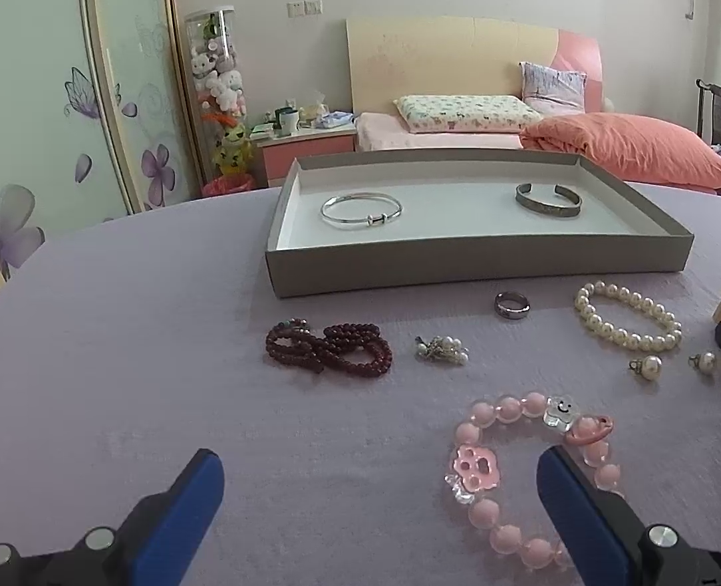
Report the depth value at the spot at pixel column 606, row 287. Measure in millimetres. 242
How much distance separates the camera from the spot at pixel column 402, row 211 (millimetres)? 357
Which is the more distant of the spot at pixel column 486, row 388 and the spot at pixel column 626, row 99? spot at pixel column 626, row 99
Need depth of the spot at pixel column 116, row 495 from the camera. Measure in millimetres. 151
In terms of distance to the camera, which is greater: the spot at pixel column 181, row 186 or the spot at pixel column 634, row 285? spot at pixel column 181, row 186
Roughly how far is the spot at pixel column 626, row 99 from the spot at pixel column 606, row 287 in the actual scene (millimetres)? 2738
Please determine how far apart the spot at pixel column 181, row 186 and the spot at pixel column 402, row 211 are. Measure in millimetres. 1832
